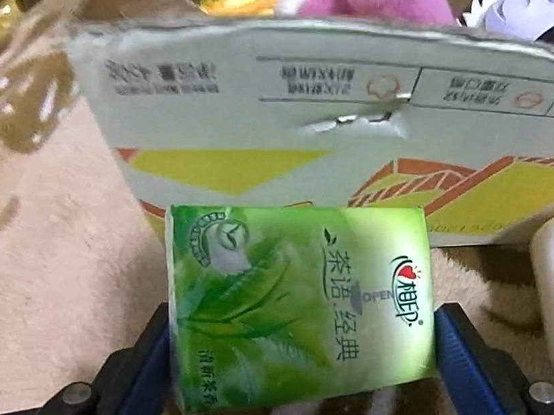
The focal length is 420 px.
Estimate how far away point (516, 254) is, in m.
0.182
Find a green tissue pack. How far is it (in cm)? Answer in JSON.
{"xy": [287, 303], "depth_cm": 9.9}
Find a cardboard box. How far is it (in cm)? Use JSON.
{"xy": [490, 135], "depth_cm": 10.8}
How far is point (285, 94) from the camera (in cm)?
9.3
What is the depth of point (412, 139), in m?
0.109
